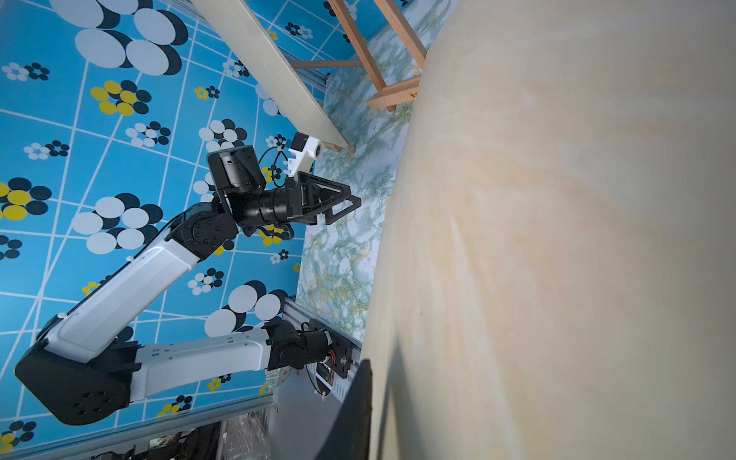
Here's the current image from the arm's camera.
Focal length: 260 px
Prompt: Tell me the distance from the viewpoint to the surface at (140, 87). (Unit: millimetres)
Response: 638 mm

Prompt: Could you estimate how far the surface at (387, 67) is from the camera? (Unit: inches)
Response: 22.1 in

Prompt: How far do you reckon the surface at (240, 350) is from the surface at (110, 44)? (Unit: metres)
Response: 0.733 m

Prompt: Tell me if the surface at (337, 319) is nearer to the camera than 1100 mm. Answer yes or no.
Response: Yes

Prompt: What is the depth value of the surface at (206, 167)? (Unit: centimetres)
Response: 72.6 cm

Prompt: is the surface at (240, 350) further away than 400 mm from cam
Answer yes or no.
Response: Yes

